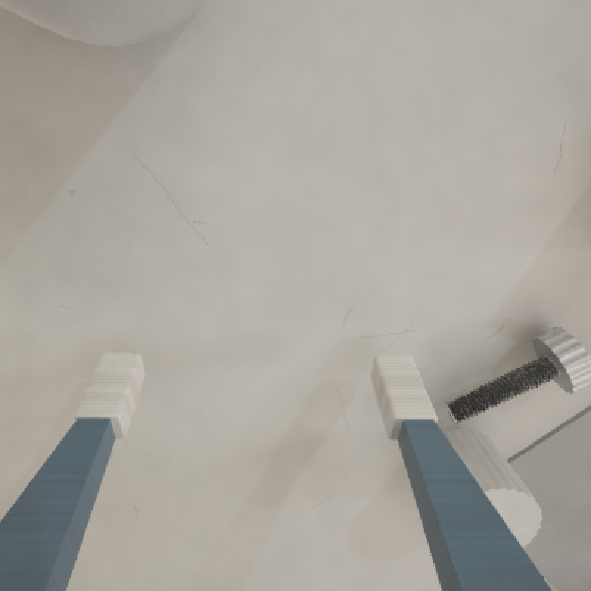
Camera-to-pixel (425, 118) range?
12.0cm

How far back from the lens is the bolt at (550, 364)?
13.3cm

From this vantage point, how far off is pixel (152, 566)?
16.8cm

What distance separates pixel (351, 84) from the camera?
11.6cm

